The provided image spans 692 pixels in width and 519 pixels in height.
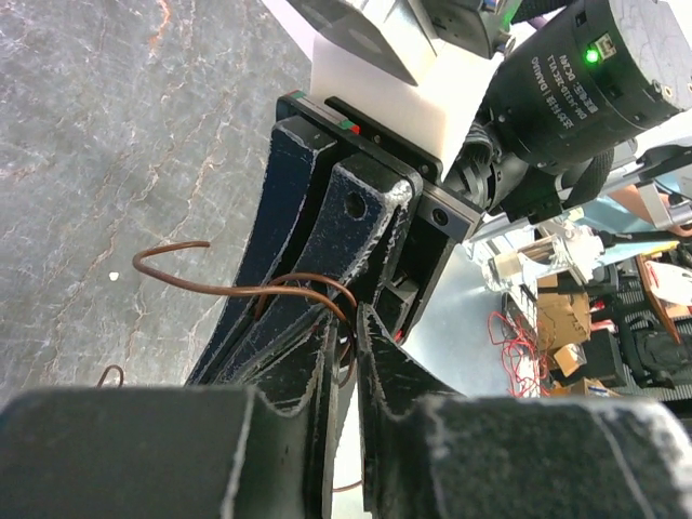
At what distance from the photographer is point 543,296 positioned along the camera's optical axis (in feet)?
8.297

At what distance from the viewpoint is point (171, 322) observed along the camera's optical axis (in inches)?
13.67

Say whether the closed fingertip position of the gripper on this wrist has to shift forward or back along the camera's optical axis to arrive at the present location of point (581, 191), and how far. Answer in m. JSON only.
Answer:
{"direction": "forward", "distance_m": 0.084}

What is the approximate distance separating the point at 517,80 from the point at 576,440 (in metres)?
0.163

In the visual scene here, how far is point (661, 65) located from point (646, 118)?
0.055ft

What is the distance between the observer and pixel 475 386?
670 mm

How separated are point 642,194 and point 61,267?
93.4cm

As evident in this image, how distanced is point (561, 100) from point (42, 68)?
1.272 ft

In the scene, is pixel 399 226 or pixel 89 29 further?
pixel 89 29

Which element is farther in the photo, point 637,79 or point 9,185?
point 9,185

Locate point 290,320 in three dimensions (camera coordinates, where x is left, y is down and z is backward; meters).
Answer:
(0.021, 0.020, -0.144)

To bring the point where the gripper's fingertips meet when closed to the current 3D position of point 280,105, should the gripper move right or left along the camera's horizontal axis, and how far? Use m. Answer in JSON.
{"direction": "left", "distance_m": 0.022}

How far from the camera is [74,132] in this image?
34.0 cm

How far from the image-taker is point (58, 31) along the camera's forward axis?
359 millimetres

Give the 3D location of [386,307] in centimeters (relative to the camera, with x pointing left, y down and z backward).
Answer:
(-1.3, 1.8, -15.8)

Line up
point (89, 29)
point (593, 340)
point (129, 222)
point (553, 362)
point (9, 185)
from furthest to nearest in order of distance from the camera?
1. point (593, 340)
2. point (553, 362)
3. point (89, 29)
4. point (129, 222)
5. point (9, 185)

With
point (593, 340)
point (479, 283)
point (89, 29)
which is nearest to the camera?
point (89, 29)

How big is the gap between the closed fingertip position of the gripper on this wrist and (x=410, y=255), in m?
0.032

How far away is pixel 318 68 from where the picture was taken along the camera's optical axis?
0.144 meters

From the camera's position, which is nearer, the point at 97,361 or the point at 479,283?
the point at 97,361

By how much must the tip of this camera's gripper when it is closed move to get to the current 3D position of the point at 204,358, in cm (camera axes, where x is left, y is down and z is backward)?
(5.2, 1.7, -0.7)

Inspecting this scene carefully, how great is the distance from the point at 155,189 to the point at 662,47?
1.203 feet

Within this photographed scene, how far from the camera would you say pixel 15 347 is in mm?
267

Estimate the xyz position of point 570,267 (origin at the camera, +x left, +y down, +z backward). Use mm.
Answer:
(-389, 13, -754)

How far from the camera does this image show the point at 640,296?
11.097 ft

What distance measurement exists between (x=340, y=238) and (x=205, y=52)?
1.482ft

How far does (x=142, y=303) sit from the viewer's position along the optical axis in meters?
0.335
